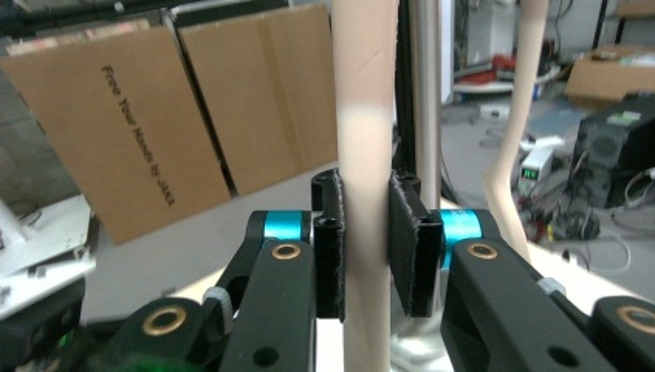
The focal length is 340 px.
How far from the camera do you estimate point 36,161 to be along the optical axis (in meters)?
2.112

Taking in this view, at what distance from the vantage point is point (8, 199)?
2081 millimetres

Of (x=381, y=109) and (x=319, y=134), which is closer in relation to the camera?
(x=381, y=109)

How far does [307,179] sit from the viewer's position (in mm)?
2002

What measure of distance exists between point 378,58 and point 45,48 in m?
1.724

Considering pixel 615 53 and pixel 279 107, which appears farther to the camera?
pixel 615 53

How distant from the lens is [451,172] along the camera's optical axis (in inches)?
71.40

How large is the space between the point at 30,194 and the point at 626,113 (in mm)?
3178

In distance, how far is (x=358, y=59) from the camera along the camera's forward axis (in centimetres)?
7.9

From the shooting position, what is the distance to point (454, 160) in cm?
191.1

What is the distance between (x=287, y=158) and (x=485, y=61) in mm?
1788

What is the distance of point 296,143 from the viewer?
1983 mm

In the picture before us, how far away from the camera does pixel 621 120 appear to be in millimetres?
1228

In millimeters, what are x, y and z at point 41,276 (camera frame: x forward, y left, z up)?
(221, 189, -60)

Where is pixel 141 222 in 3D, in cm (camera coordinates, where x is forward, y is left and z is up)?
(172.7, 95.5, -18.7)

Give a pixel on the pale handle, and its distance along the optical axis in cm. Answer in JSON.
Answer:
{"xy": [364, 155], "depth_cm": 8.5}

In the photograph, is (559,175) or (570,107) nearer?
(559,175)

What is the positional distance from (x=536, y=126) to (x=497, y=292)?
242.9 cm
